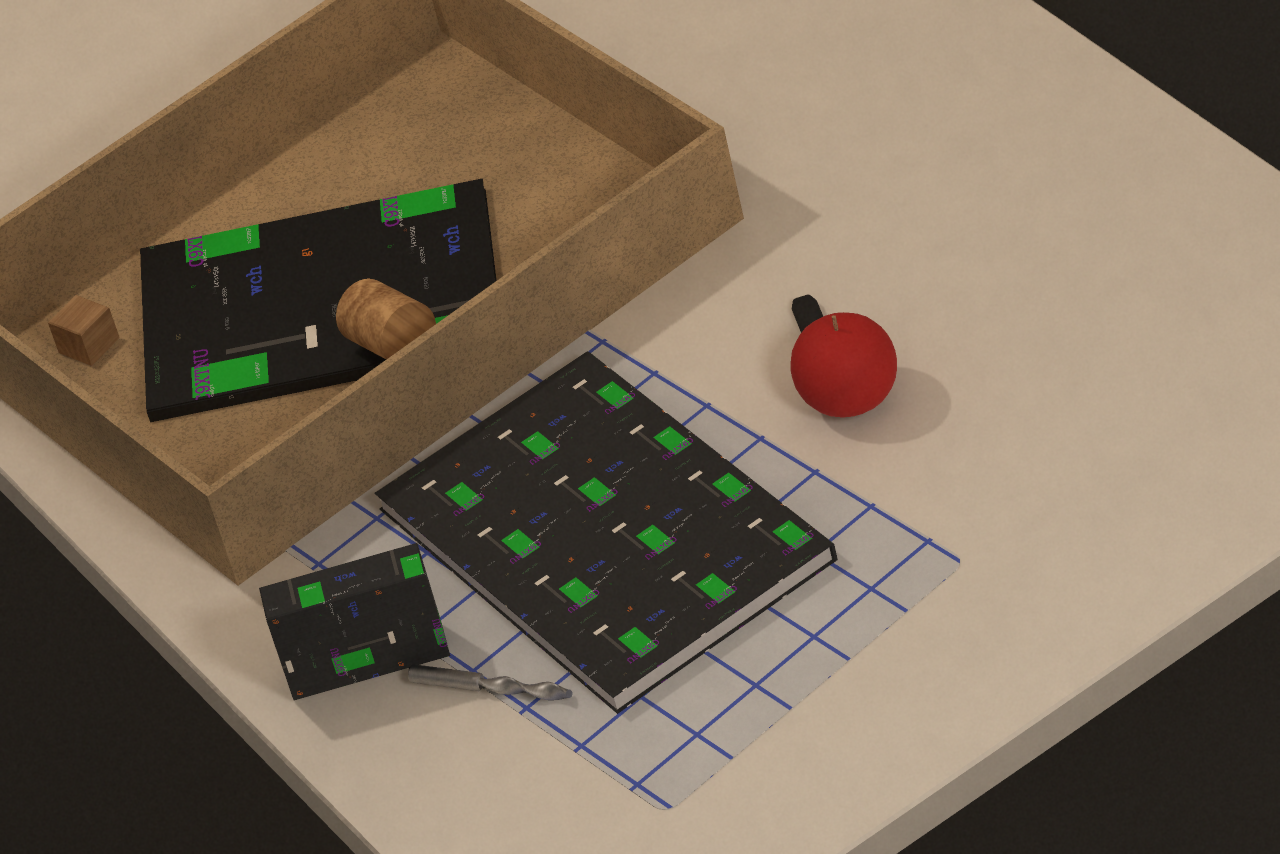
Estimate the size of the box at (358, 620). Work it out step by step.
Real size ≈ 9.3 cm
Opposite edges: (274, 644), (434, 599)
Apparent size = √((434 - 274)² + (644 - 599)²) = 166 px
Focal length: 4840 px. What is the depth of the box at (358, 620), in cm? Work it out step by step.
Depth = focal length · real size / apparent size = 4840 · 9.3 / 166 = 271.2 cm
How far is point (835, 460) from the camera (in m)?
2.808
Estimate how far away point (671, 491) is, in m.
2.792
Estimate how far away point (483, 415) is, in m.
2.887
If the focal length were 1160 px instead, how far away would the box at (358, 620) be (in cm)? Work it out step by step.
Depth = focal length · real size / apparent size = 1160 · 9.3 / 166 = 65.0 cm
